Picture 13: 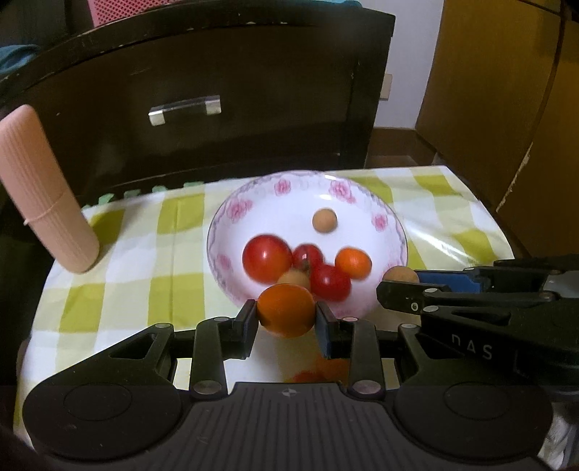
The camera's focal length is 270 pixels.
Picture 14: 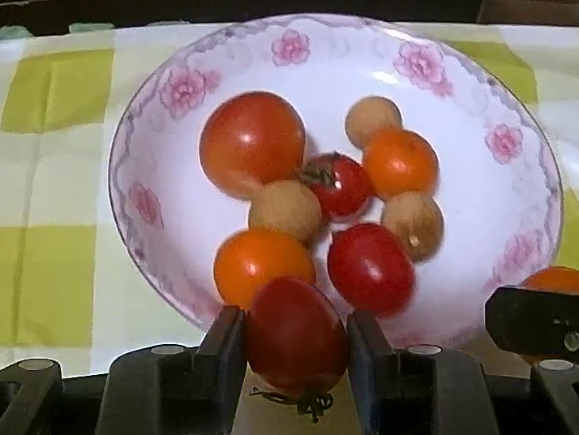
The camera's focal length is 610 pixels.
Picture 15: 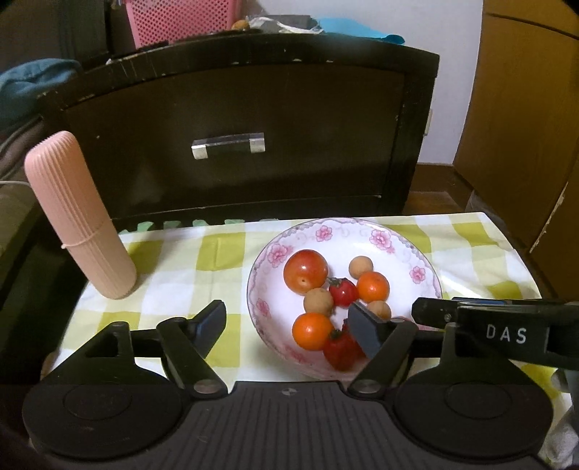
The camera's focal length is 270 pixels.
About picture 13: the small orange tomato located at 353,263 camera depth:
0.22 m.
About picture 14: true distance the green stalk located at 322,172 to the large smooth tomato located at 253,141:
0.03 m.
